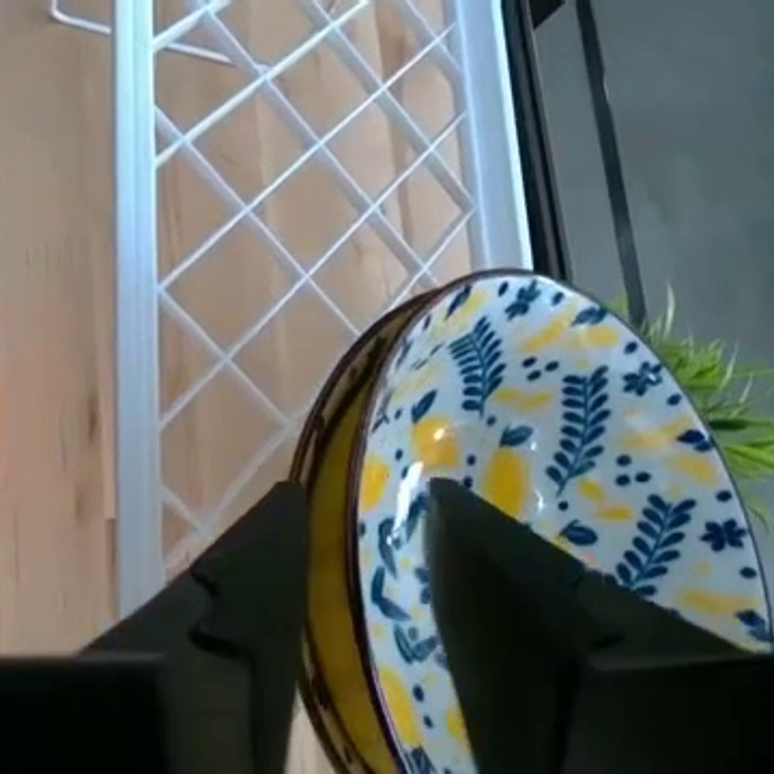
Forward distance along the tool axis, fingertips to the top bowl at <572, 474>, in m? 0.060
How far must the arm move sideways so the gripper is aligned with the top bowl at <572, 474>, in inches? right 2.2
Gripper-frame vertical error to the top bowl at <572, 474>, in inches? down 1.0
